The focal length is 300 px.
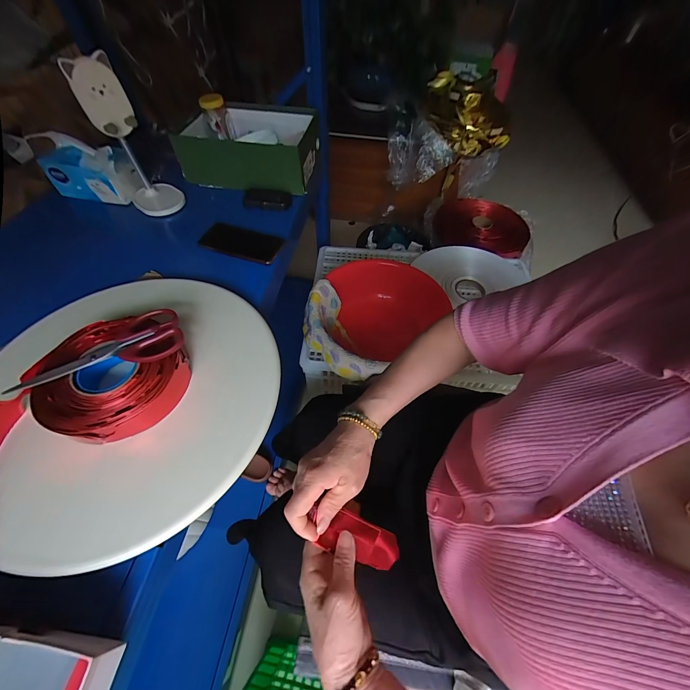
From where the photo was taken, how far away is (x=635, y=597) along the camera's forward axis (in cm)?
15.1

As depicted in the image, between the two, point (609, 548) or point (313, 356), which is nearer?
point (609, 548)

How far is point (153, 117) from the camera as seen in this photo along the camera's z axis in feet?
3.29

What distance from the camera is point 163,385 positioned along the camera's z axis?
0.38 m

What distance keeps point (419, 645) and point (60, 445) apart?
19.53 inches

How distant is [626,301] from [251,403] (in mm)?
419

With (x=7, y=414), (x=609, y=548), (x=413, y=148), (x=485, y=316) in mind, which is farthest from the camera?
(x=413, y=148)

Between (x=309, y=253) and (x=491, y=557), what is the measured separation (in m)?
1.43

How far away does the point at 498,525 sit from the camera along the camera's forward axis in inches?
8.72

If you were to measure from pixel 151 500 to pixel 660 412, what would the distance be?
0.46 m

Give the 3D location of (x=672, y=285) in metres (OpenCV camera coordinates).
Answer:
(0.198, -0.036, 0.181)

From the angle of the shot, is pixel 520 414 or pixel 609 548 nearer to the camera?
pixel 609 548

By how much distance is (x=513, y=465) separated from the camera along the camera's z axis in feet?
0.74

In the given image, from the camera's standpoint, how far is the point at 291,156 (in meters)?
0.65

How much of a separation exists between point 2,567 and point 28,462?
0.333 ft

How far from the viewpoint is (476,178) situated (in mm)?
1301

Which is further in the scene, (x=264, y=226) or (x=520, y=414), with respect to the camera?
(x=264, y=226)

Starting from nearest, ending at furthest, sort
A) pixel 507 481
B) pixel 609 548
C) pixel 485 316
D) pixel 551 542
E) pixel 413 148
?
pixel 609 548
pixel 551 542
pixel 507 481
pixel 485 316
pixel 413 148

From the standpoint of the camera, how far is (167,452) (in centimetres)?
37.4

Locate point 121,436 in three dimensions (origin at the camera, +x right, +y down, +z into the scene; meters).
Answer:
(-0.278, 0.113, 0.373)

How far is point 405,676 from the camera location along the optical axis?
0.39 metres

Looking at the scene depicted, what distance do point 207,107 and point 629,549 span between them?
3.530 ft

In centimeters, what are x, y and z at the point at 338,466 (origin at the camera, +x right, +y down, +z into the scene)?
(-0.7, 12.1, 30.0)
